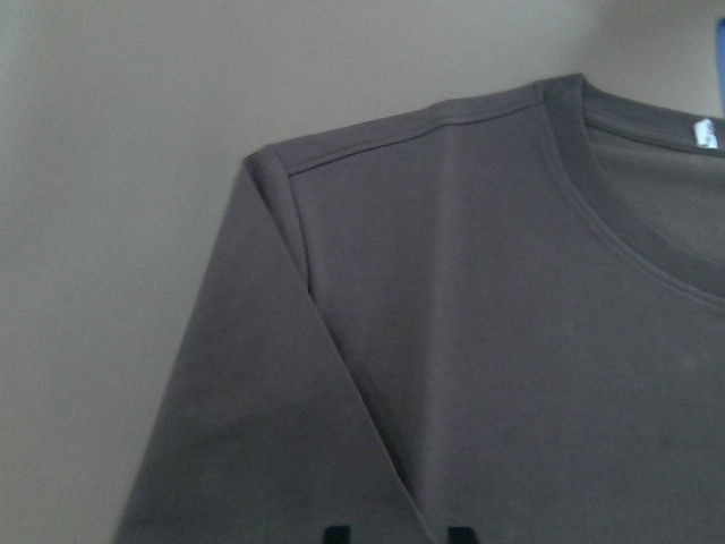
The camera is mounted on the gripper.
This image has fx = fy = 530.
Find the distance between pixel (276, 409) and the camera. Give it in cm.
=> 20.4 cm.
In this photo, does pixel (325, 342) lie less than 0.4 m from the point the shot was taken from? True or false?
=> True.
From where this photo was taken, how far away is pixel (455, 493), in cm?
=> 19.5 cm.
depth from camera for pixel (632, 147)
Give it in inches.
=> 10.0 in.
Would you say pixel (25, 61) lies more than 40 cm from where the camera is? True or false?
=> False.
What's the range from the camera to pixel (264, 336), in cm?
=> 21.4 cm.
